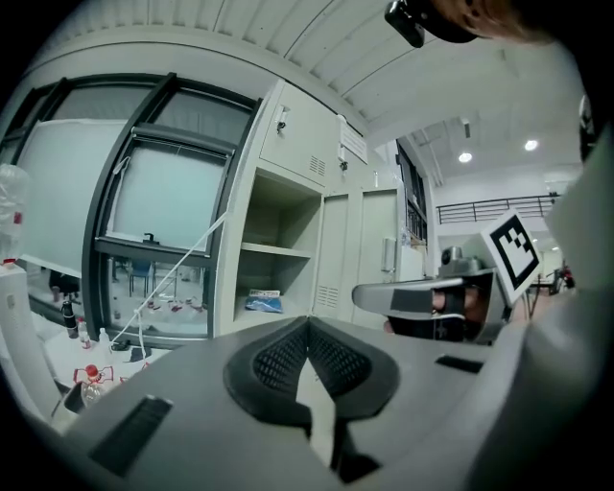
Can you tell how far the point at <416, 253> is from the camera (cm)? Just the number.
99.5
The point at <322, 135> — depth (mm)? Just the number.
512
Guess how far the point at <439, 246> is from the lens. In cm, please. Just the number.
435.8
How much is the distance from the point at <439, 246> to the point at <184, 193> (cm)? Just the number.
687.8
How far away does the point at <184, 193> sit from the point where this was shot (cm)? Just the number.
80.9
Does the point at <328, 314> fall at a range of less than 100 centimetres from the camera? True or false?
True.
